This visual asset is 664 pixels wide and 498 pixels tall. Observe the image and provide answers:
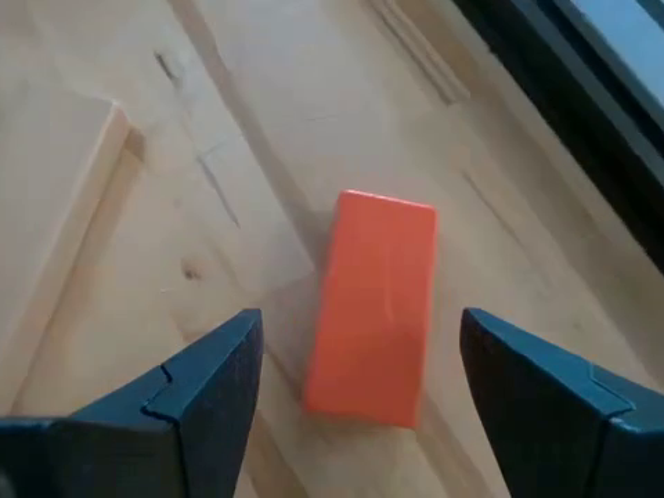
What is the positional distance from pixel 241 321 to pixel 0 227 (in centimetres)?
7.6

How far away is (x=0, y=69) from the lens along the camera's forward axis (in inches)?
5.77

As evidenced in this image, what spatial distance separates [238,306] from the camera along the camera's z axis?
0.131 m

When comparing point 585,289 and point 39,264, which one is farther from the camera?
point 585,289

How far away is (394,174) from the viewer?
14.9 cm

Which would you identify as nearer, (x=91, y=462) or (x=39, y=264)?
(x=91, y=462)

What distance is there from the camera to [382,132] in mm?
153

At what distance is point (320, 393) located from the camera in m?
0.111

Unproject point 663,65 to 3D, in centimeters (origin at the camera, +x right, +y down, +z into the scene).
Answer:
(12.1, -6.7, 16.5)

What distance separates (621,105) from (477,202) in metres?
0.060

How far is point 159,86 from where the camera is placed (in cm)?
15.0

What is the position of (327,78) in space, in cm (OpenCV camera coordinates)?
(-0.2, -6.0, 15.8)

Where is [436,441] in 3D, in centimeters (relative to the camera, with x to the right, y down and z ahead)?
(2.9, 5.4, 12.5)

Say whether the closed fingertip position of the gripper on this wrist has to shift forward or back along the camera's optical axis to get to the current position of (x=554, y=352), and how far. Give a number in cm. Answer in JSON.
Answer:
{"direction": "back", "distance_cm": 2.8}

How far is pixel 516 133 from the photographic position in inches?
6.23

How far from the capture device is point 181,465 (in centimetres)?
6.0

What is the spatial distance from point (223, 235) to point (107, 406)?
0.080 meters

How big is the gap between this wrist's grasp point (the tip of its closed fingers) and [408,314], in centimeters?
1.5

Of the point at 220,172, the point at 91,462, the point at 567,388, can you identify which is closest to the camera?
the point at 91,462

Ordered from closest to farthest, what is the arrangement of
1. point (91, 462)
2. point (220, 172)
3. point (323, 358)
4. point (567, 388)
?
point (91, 462) → point (567, 388) → point (323, 358) → point (220, 172)

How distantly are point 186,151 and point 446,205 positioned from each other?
0.086 meters

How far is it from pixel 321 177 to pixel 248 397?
0.078 meters

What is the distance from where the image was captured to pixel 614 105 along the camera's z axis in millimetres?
152

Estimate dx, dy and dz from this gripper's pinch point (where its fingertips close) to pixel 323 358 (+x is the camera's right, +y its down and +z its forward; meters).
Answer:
(-0.011, 0.009, 0.005)

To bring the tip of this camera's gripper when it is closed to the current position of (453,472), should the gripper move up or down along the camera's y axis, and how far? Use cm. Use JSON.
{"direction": "down", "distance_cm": 4.3}

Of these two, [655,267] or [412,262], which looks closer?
[412,262]

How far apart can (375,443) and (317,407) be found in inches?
0.99
